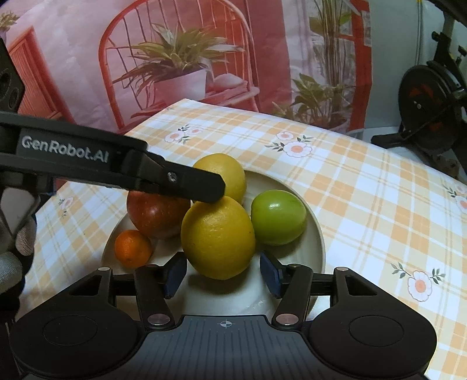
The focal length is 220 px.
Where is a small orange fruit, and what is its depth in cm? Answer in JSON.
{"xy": [133, 248], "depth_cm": 17.9}
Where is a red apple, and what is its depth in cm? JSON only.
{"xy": [158, 215], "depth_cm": 17.2}
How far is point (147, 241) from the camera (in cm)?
19.1
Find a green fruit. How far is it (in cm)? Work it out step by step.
Position in the image: (278, 212)
Endpoints: (278, 189), (278, 245)
Apparent size = 245 - 189 = 56 px
Real size ≈ 4.4 cm
Depth = focal length * real size / apparent size = 220 * 4.4 / 56 = 17.3 cm
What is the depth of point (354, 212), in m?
0.194
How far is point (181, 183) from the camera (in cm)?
11.1
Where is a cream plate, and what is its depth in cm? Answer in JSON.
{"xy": [244, 294], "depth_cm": 16.1}
